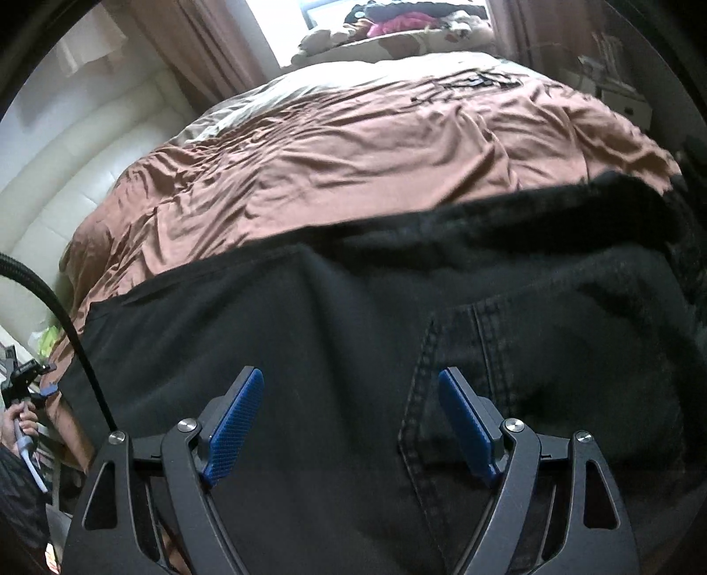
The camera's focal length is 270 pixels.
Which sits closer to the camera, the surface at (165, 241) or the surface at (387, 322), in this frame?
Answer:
surface at (387, 322)
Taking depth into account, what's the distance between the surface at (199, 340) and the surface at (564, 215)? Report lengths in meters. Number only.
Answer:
0.343
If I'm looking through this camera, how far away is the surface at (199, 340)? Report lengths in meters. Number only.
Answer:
0.255
